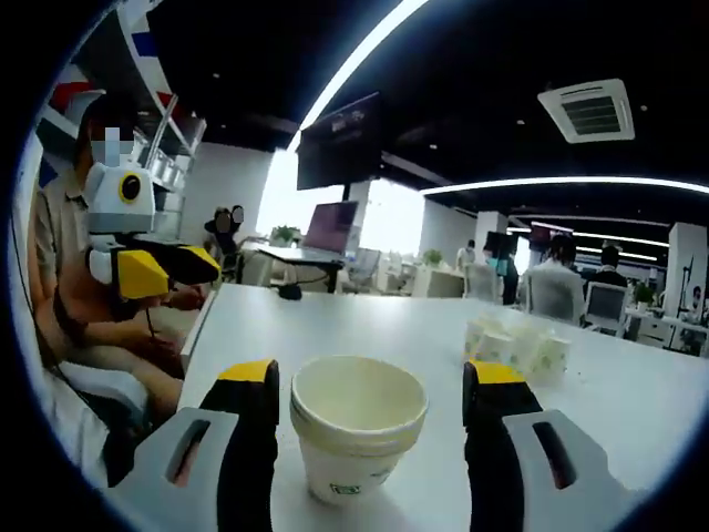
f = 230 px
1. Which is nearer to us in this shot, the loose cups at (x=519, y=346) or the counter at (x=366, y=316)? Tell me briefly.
The loose cups is nearer.
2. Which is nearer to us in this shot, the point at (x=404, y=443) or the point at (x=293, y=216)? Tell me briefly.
The point at (x=404, y=443) is nearer.
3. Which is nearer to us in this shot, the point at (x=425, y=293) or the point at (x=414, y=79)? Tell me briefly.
The point at (x=414, y=79) is nearer.
